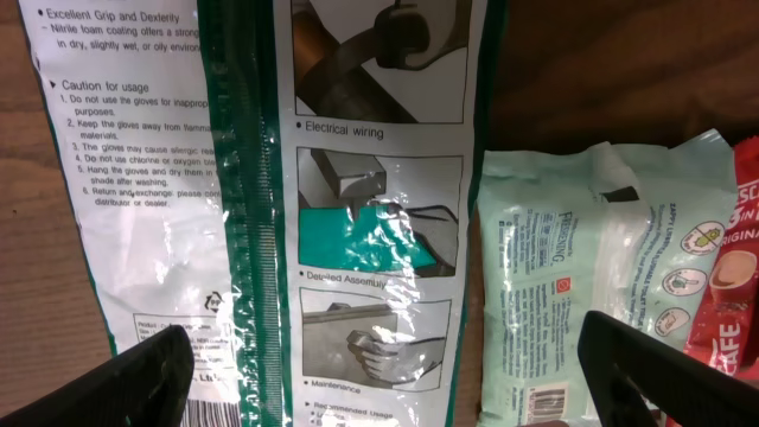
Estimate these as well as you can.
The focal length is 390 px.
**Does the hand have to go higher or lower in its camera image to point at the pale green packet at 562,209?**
Up

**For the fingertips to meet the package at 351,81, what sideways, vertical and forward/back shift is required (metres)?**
Left by 0.007 m, up by 0.060 m, forward by 0.038 m

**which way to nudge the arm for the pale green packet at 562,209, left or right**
Right

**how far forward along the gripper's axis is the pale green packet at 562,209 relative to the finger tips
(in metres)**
0.040 m

